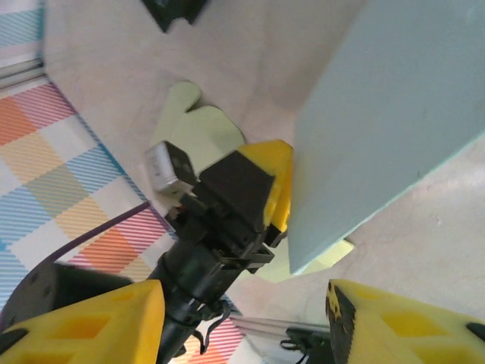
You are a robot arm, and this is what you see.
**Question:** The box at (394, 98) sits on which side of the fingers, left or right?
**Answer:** right

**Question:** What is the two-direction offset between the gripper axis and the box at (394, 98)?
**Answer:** 6.3 cm to the right and 4.9 cm up

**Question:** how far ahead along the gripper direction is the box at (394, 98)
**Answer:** 5.9 cm

